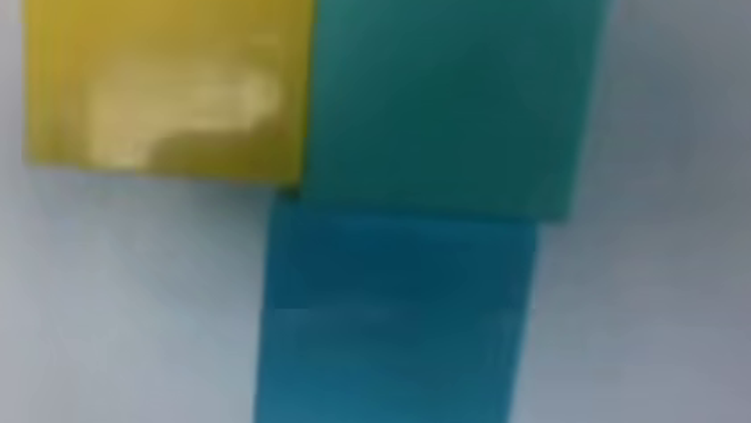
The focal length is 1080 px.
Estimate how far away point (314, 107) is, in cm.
15.0
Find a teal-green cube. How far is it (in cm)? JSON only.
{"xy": [455, 72], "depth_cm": 14.8}
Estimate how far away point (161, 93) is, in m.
0.150
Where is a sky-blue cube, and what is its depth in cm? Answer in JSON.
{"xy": [393, 332], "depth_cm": 15.9}
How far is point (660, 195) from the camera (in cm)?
18.7
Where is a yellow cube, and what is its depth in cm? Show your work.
Position in the image: (170, 27)
Endpoints: (24, 17), (310, 38)
Size in the image = √((310 - 24)² + (38 - 17)²) = 287 px
Physical size ≈ 3.9 cm
Distance = focal length × physical size / size in the image = 1080 × 3.9 / 287 = 14.7 cm
